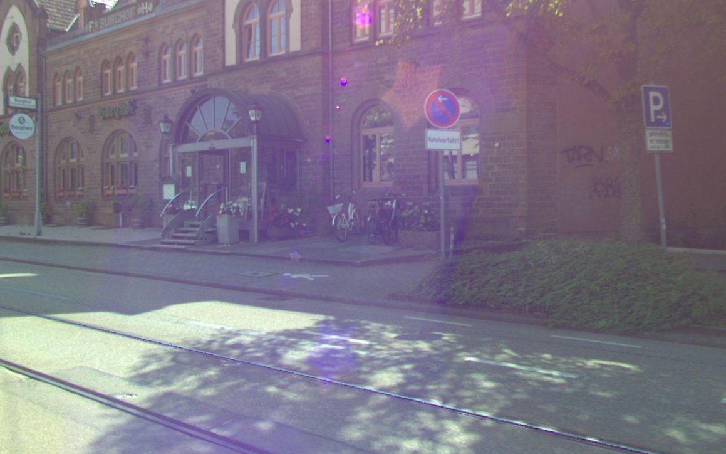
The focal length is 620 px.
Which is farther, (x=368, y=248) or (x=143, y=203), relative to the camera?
(x=143, y=203)

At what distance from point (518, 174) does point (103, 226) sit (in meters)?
17.8

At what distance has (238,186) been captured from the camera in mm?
20407

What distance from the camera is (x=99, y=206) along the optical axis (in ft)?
83.7

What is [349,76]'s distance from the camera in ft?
58.5

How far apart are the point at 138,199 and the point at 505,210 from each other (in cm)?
1419

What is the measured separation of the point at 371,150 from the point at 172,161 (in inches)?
314

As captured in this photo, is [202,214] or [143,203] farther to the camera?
[143,203]

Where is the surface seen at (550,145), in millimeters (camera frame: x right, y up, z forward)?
(4435, 1918, 15357)

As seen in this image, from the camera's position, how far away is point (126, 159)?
24732mm

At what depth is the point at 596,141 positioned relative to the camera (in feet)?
52.4

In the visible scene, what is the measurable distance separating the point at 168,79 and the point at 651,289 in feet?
63.7

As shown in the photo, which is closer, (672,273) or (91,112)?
(672,273)

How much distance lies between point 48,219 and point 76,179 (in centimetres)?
277

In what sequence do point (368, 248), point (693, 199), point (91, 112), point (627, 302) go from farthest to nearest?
point (91, 112) > point (693, 199) > point (368, 248) > point (627, 302)

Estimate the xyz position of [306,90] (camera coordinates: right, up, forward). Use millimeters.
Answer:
(-1668, 3904, 18195)

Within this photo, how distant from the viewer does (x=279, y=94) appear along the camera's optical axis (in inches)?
741

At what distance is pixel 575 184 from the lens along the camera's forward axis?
51.4 feet

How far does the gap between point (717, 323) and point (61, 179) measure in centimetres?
2729

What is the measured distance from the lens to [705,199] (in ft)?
58.9

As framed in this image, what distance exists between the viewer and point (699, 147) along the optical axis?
58.4 ft

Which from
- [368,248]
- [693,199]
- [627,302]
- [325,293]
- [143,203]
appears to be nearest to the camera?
[627,302]

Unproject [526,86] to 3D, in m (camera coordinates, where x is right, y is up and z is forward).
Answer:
(3.81, 3.22, 14.97)
